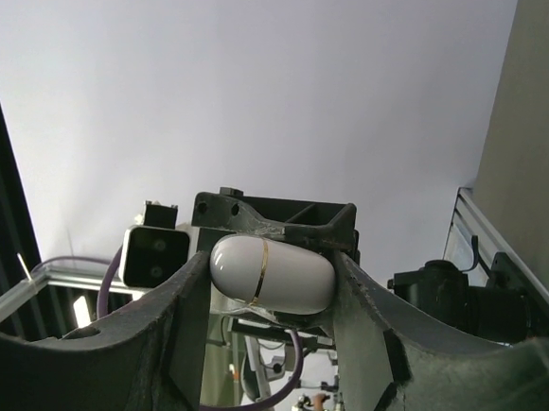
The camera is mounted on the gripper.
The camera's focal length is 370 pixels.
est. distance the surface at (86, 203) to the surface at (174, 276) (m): 0.787
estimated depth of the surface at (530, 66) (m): 0.459
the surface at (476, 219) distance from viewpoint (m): 0.588
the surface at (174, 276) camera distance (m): 0.113
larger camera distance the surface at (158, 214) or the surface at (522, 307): surface at (522, 307)
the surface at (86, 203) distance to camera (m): 0.805
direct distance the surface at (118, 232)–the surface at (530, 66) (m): 0.800
